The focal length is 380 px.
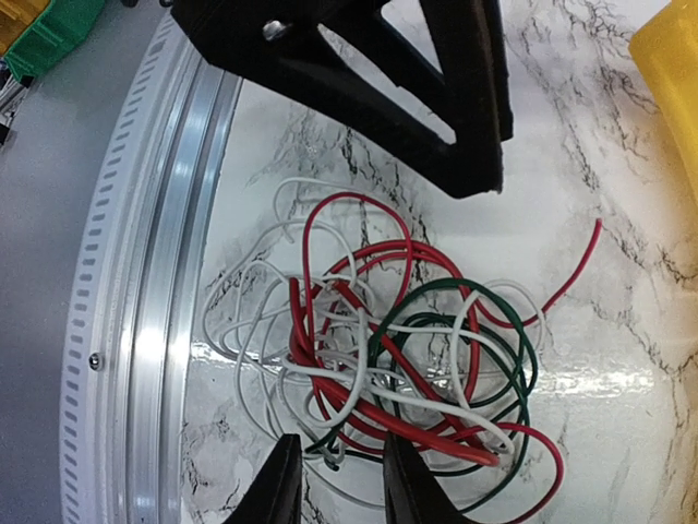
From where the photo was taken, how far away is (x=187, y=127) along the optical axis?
21.5cm

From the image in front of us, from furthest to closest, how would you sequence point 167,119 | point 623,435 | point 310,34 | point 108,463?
point 167,119
point 108,463
point 623,435
point 310,34

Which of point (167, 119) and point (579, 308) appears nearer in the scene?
point (579, 308)

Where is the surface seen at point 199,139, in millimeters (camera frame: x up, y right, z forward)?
(72, -84, 207)

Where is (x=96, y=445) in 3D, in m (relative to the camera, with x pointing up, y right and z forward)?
(-0.115, -0.151, 0.179)

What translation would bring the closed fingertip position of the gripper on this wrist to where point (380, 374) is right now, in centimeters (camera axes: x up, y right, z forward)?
(1.1, 1.3, 3.6)

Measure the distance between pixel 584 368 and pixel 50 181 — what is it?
41.7 cm

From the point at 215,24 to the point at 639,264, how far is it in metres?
0.155

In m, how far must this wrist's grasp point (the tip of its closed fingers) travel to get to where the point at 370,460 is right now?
0.041

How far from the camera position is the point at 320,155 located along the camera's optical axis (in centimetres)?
17.0

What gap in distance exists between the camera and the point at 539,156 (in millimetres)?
134

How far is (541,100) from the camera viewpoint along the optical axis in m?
0.139

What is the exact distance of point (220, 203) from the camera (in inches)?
7.21

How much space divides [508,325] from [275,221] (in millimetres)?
108

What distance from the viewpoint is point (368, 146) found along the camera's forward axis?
162 mm

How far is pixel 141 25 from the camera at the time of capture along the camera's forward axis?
0.302 metres

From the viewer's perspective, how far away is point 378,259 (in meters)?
0.145

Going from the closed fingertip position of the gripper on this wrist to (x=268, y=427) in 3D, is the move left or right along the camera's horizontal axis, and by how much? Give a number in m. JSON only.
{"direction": "left", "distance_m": 0.031}

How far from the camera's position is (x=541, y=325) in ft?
0.391

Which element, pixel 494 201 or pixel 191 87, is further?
pixel 191 87

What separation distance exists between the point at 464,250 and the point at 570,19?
144mm

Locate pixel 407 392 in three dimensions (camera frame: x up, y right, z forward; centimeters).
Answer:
(-4.7, 2.4, 12.7)

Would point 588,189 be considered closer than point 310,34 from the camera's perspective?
No

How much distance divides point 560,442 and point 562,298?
5.2 centimetres

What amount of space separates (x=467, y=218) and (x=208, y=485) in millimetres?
163

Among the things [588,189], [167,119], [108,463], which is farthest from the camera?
[167,119]

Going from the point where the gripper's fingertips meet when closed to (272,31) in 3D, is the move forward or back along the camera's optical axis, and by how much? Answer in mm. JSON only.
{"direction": "back", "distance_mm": 25}
